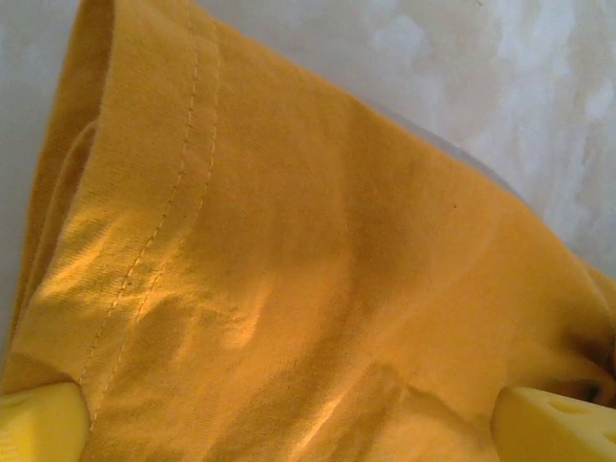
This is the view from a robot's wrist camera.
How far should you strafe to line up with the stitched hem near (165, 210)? Left 2.6 cm.
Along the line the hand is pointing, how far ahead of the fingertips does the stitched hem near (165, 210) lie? Approx. 1.3 cm.
